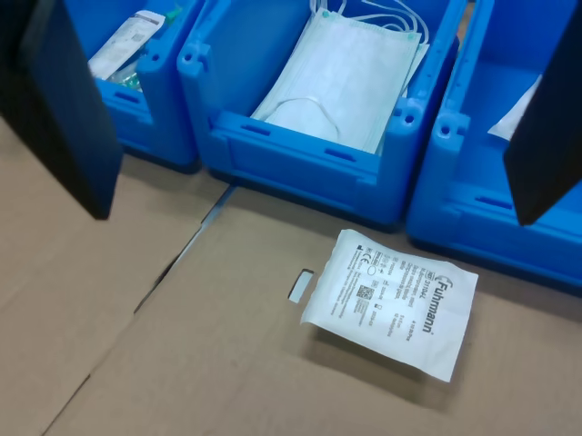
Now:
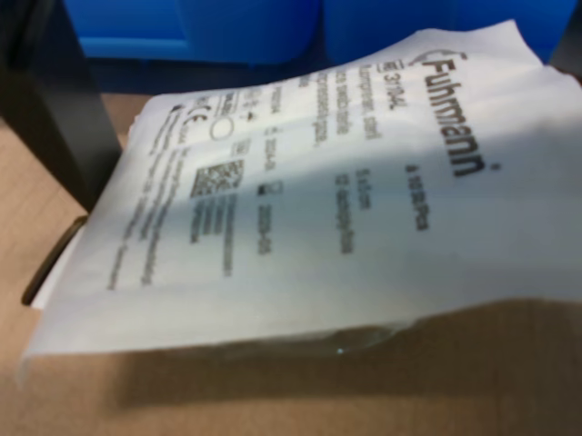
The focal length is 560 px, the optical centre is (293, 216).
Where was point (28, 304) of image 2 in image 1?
[289, 304]
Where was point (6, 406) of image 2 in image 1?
[288, 336]
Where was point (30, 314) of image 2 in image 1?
[290, 308]
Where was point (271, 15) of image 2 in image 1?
[387, 213]
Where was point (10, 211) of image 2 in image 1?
[277, 264]
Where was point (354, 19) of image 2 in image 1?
[417, 226]
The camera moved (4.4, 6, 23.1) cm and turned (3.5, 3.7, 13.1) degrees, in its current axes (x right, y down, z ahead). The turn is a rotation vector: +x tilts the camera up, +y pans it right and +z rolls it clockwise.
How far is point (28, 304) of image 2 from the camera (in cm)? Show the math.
Match in image 1: (289, 304)
Lens distortion: small
Corrected for the turn = (289, 304) rotated by (-3.5, -3.7, -13.1) degrees = (277, 342)
Shift in x = 277 - 28 = 249 px
Pixels from centre = 277 - 293 = -16 px
Depth = (focal length · move right - pixels from centre · move ahead) / shift = (560 · 4.4 - (-16) · 23.1) / 249 = (2464 - (-369.6)) / 249 = 2833.6 / 249 = 11.4 cm
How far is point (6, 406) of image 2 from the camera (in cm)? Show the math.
Match in image 1: (288, 336)
Lens distortion: small
Corrected for the turn = (288, 336) rotated by (-3.5, -3.7, -13.1) degrees = (283, 374)
Shift in x = 283 - 6 = 277 px
Pixels from centre = 283 - 293 = -10 px
Depth = (focal length · move right - pixels from centre · move ahead) / shift = (560 · 4.4 - (-10) · 23.1) / 277 = (2464 - (-231)) / 277 = 2695 / 277 = 9.7 cm
